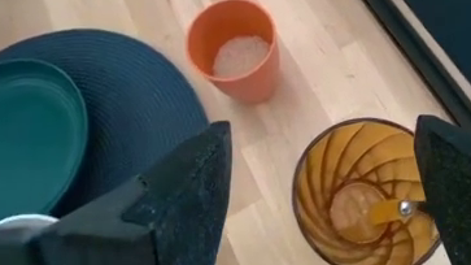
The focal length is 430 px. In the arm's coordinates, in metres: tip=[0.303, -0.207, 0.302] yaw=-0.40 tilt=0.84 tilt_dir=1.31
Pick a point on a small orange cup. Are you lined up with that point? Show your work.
Small orange cup: pixel (234, 18)
Going straight down, the gripper lands at: (341, 245)
Gap right in the picture ≈ -0.089 m
Gap up in the picture ≈ 0.195 m
Picture right, in the arm's axes = (cos(yaw), sin(yaw)) = (cos(-0.40), sin(-0.40)) = (0.921, -0.389)
Picture up, in the arm's axes = (-sin(yaw), cos(yaw)) = (0.389, 0.921)
Move = gap right · picture right + gap up · picture up = -0.089 · (0.921, -0.389) + 0.195 · (0.389, 0.921) = (-0.006, 0.214) m
New position = tip + move = (0.303, -0.207) + (-0.006, 0.214) = (0.297, 0.007) m
Distance to move = √((-0.006)² + 0.214²) = 0.214 m
Lined up (within 0.02 m)? 0.214 ≥ 0.02, so no
